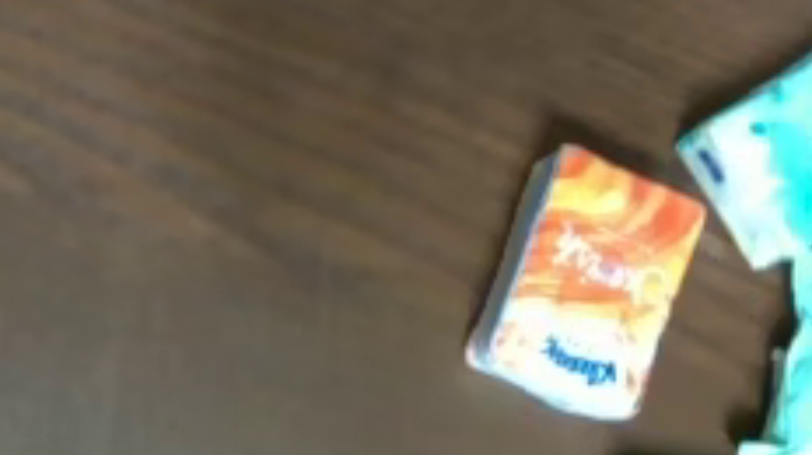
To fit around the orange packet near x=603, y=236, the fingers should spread 2.2 inches.
